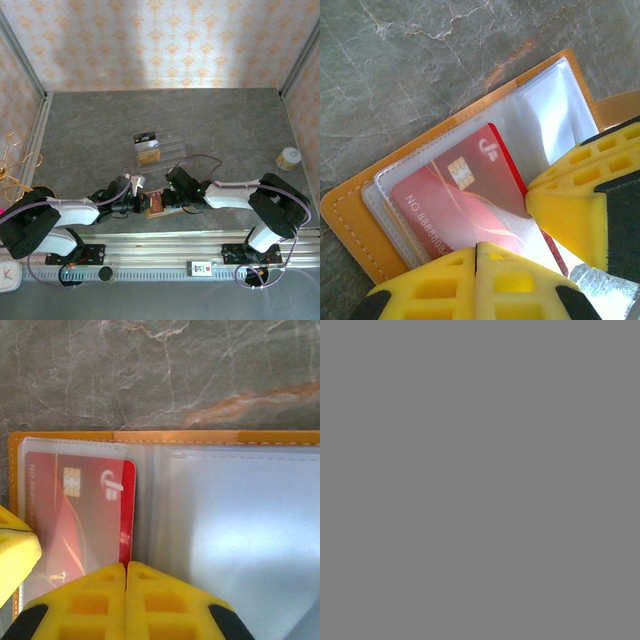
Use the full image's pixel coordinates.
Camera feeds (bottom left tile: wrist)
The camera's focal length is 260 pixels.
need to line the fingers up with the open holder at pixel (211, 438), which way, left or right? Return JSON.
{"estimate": "right"}

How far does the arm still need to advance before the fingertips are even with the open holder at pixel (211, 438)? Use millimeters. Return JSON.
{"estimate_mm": 8}

